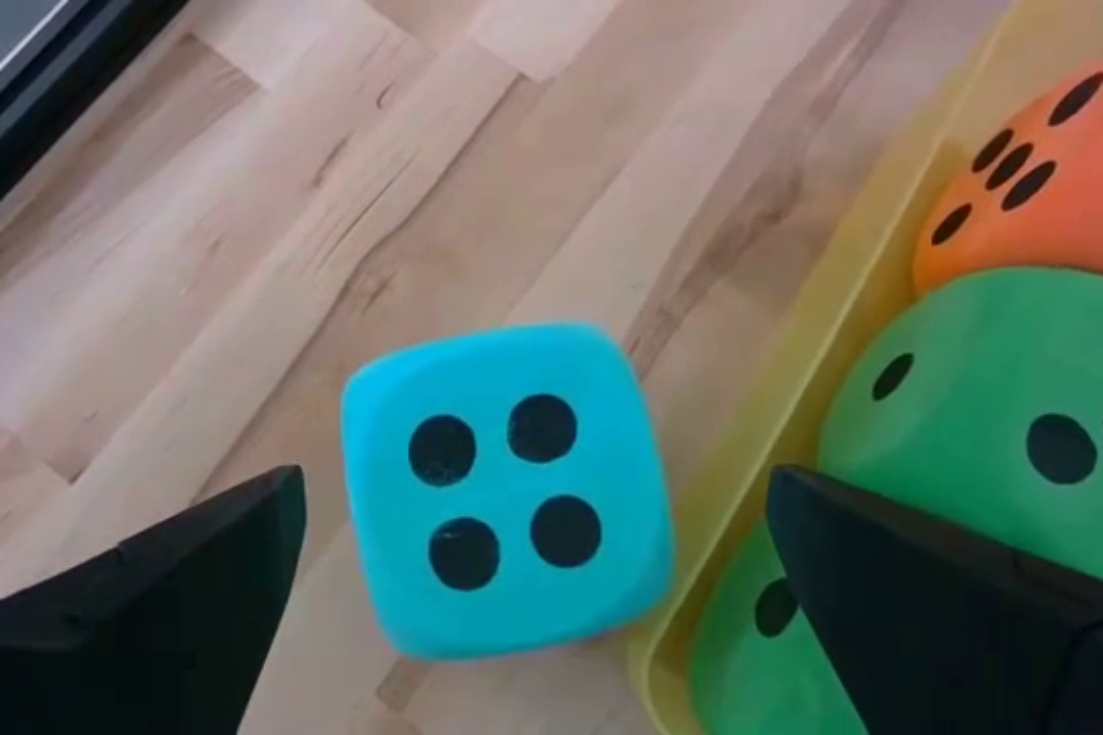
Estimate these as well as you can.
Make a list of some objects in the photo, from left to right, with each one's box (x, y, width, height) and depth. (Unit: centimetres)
blue dice: [343, 325, 331, 334]; 16.2 cm
green dice: [690, 523, 174, 212]; 17.5 cm

